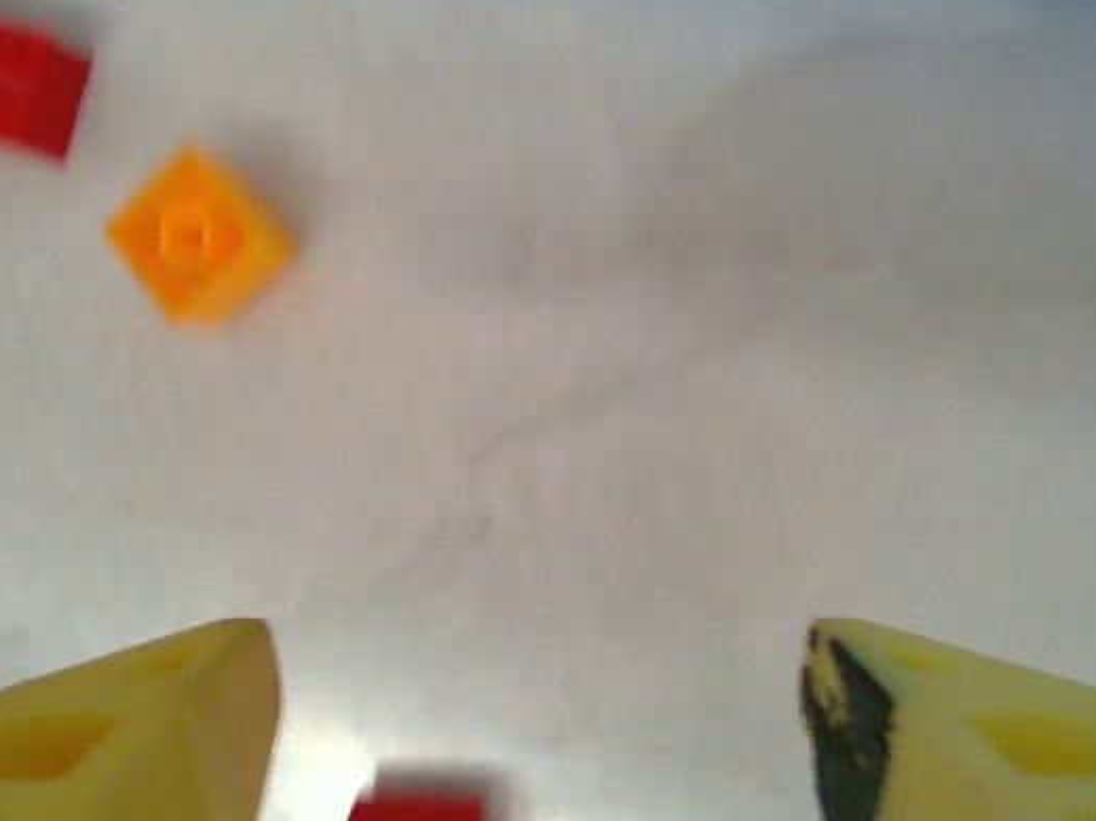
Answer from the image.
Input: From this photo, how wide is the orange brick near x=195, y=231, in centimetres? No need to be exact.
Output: Approximately 4 cm
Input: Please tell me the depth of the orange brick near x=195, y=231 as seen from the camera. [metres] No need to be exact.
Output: Approximately 0.20 m
